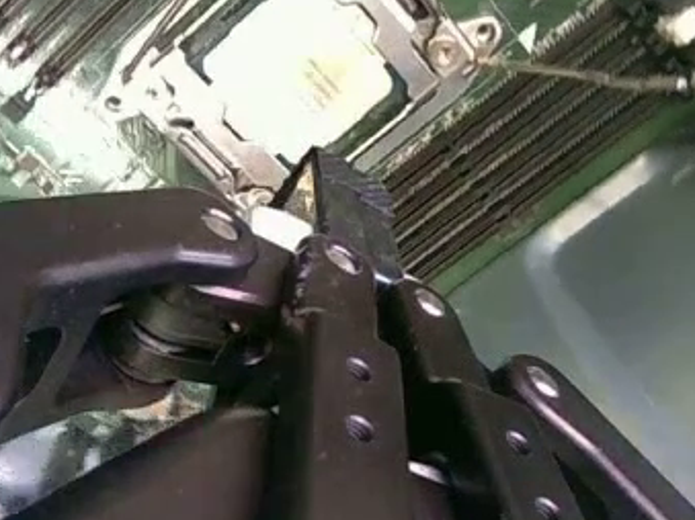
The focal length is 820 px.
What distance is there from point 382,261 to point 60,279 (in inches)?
2.60

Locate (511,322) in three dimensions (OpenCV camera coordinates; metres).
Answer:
(0.049, 0.019, 0.250)

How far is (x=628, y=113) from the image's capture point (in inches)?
10.02

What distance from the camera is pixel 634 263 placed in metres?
0.24

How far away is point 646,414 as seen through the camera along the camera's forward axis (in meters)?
0.20

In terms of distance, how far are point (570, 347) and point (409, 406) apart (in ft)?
0.41

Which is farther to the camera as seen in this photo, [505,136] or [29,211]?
[505,136]

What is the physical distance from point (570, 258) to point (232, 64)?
0.12 metres

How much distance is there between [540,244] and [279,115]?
0.10 metres

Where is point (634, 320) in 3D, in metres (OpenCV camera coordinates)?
(0.075, 0.016, 0.221)

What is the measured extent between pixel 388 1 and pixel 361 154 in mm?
46

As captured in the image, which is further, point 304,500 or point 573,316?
point 573,316

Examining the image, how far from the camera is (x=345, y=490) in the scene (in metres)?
0.08

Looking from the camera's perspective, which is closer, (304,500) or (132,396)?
(304,500)

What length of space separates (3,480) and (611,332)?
239mm

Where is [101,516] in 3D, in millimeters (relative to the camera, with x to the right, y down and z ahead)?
(-21, 22, 68)

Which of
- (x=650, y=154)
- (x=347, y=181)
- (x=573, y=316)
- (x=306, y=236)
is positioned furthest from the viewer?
(x=650, y=154)

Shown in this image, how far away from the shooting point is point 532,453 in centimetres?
9.9

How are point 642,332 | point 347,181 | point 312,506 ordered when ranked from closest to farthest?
point 312,506 < point 347,181 < point 642,332

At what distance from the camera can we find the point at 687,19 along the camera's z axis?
22.6cm

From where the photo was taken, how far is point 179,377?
0.373 feet

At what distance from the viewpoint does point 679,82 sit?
9.66 inches

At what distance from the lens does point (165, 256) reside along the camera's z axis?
0.337ft
